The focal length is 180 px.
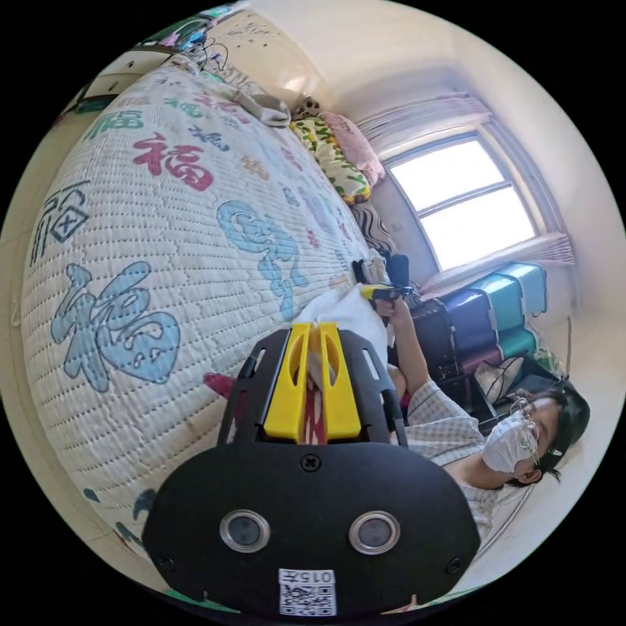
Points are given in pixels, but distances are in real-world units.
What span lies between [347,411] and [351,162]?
1.735m

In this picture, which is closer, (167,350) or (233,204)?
(167,350)

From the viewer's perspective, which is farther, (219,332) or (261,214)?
(261,214)

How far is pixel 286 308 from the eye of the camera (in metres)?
0.216

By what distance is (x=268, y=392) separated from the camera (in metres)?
0.074

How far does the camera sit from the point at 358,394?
0.074m

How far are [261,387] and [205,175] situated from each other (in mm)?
250

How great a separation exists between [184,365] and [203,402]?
25 millimetres

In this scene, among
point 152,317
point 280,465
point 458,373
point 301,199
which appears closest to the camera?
point 280,465

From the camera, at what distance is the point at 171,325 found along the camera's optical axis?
0.093 meters

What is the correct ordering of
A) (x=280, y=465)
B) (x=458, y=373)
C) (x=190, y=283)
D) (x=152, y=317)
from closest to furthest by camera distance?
1. (x=280, y=465)
2. (x=152, y=317)
3. (x=190, y=283)
4. (x=458, y=373)

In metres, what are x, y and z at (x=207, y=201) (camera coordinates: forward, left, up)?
(0.155, 0.119, 0.129)

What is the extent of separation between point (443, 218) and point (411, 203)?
411mm

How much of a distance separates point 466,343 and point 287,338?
56.38 inches

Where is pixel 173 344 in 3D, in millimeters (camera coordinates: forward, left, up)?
(91, 87, -16)

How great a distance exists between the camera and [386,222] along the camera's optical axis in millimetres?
1585

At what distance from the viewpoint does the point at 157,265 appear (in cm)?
9.4

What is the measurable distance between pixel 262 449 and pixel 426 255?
1951mm

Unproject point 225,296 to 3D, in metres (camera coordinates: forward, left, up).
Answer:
(0.142, 0.077, 0.019)

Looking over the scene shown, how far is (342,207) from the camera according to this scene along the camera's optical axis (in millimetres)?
927

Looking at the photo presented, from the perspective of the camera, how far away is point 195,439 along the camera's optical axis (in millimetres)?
78

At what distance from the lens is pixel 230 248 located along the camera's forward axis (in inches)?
6.59
